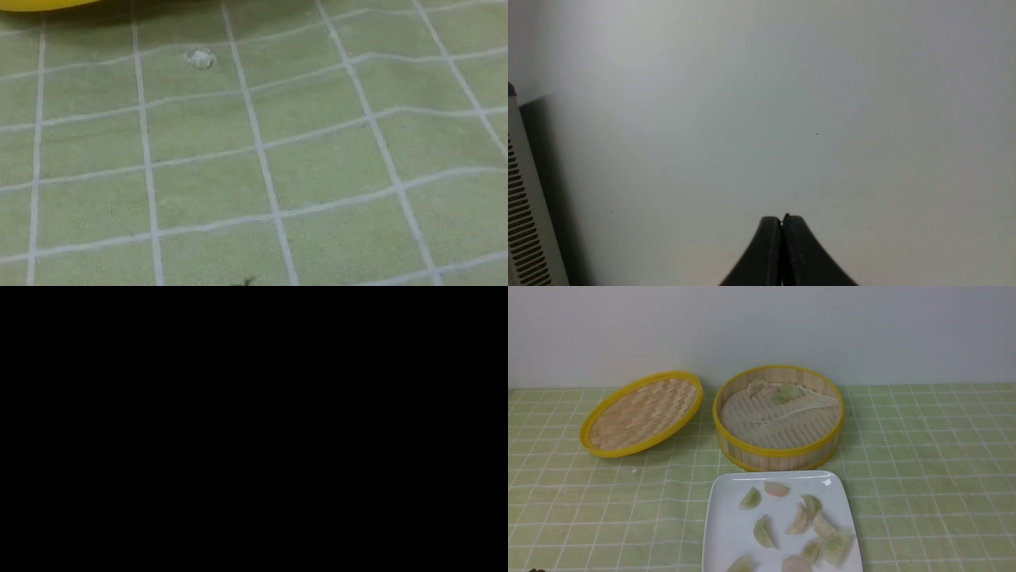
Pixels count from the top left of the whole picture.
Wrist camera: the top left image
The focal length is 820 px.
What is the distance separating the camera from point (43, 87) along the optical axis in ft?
1.279

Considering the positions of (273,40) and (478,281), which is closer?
(478,281)

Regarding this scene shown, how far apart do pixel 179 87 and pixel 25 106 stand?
0.238 ft

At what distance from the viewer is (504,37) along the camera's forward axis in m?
0.393

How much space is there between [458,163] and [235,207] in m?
0.089

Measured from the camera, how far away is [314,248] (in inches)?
12.04

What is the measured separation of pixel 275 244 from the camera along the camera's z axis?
0.309 meters

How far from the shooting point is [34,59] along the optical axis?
0.407 meters

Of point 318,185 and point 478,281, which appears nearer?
point 478,281

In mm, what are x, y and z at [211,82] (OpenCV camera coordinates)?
(-20, -28, 383)

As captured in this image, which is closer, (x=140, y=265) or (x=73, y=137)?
(x=140, y=265)

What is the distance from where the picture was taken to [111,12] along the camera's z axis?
1.423 feet

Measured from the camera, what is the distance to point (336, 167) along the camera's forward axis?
0.335m

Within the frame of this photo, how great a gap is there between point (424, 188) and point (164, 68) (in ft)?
0.465

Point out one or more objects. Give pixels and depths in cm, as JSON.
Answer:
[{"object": "small white crumb", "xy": [198, 59], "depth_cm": 39.7}]

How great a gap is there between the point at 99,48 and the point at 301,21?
0.337 feet

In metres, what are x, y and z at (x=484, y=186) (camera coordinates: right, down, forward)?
(0.088, 0.016, 0.319)

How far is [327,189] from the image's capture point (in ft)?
1.071
